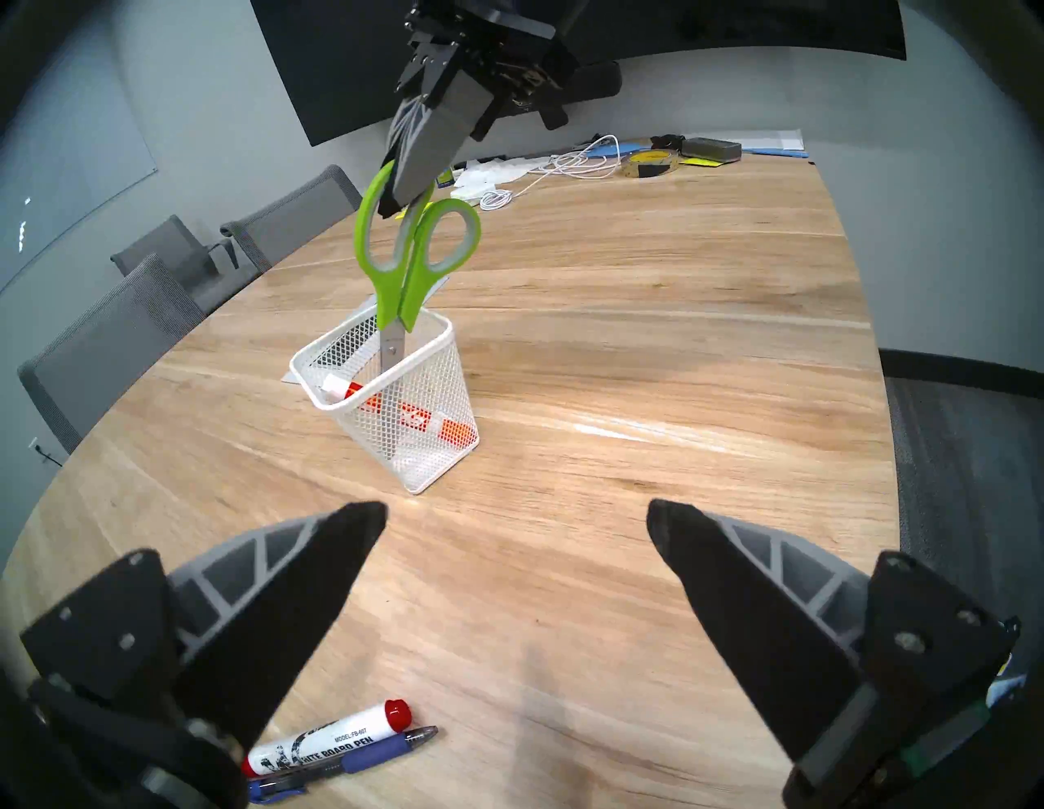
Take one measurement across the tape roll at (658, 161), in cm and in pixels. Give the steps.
True size ≈ 11.1 cm
Opposite edges: (621, 166), (678, 160)
Size in pixels = sqrt((678 - 621)^2 + (166 - 160)^2) = 57 px
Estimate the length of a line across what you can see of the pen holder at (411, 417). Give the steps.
True size ≈ 13.7 cm
Opposite edges: (346, 320), (460, 459)
Size in pixels = sqrt((460 - 346)^2 + (459 - 320)^2) = 180 px
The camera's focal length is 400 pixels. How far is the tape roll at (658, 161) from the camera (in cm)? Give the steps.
Depth = focal length * true size / size in pixels = 400 * 11.1 / 57 = 77.9 cm
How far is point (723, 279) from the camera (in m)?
0.411
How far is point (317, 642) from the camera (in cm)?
7.5
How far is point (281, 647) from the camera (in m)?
0.064
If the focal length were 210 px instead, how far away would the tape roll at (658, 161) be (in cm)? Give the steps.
Depth = focal length * true size / size in pixels = 210 * 11.1 / 57 = 40.9 cm
